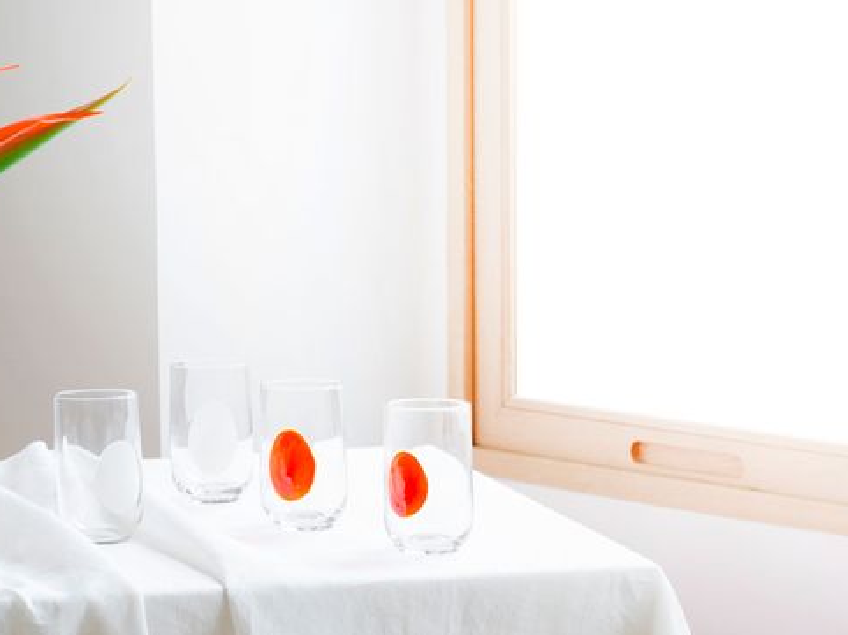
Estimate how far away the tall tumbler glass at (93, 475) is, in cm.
352.2
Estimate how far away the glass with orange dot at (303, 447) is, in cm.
360.6
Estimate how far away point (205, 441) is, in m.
3.681
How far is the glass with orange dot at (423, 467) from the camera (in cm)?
350.7
